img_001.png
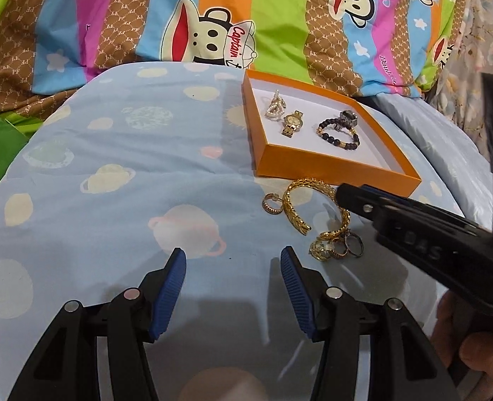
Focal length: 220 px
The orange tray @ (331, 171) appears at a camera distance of 17.9 cm.
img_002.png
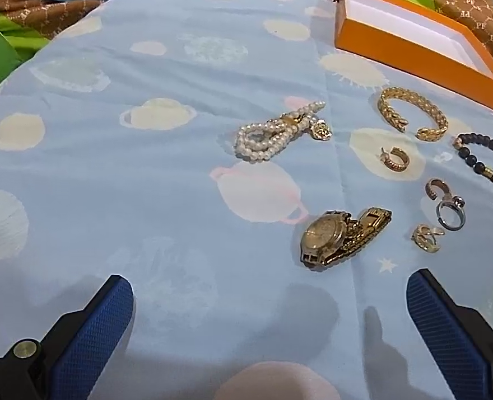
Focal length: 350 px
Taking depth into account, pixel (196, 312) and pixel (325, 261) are 5.9 cm apart.
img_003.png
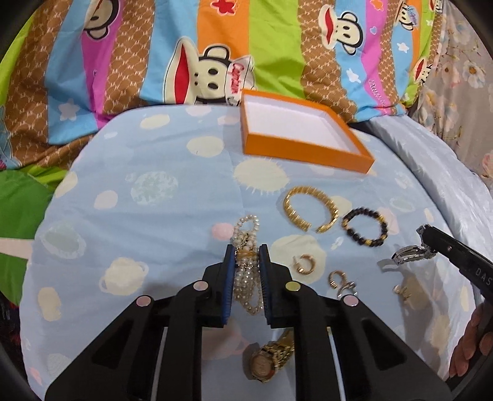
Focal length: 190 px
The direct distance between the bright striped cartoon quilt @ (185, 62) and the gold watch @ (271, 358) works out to 48.7 cm.
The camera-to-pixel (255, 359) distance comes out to 9.2 cm.
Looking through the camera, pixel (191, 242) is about 14.9 cm away.
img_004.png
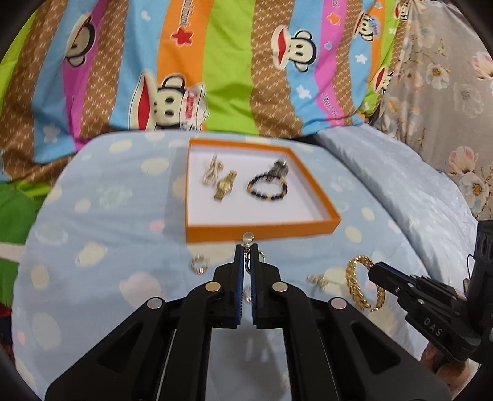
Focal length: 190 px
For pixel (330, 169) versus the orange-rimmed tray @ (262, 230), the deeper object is pixel (330, 169).
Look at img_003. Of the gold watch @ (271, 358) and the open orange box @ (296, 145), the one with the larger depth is the open orange box.
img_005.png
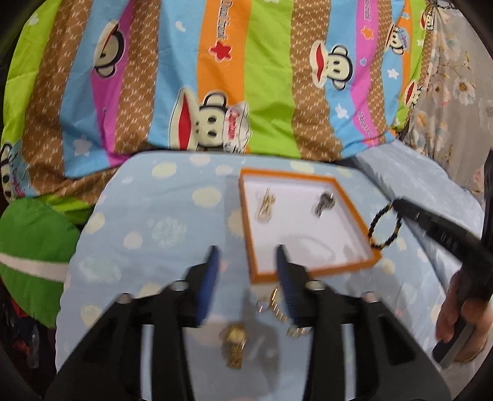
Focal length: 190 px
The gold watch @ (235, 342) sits 15.7 cm from the camera.
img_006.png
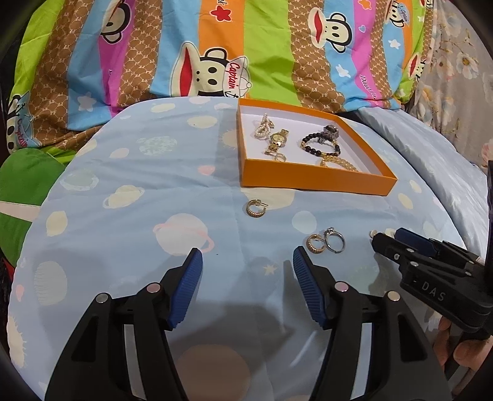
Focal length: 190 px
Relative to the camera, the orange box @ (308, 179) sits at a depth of 18.7 cm.
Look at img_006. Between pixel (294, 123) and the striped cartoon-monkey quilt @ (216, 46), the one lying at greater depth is the striped cartoon-monkey quilt @ (216, 46).
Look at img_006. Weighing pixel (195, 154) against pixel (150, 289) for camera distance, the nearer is pixel (150, 289).
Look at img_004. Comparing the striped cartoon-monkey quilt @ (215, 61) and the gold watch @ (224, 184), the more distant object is the striped cartoon-monkey quilt.
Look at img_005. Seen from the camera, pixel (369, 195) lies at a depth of 41.0 cm.
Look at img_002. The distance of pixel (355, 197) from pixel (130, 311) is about 12.7 cm.
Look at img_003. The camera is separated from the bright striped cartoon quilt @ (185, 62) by 31.9 cm.
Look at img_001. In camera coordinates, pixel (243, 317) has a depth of 11.0 cm.
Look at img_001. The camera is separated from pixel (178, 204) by 14.7 cm.
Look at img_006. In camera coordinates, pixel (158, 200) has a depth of 16.5 cm.
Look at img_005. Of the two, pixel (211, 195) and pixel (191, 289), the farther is pixel (211, 195).
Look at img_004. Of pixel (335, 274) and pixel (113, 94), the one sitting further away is pixel (113, 94).
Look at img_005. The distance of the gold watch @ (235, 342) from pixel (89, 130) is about 55.7 cm.
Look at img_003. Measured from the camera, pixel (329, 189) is 22.1 cm away.
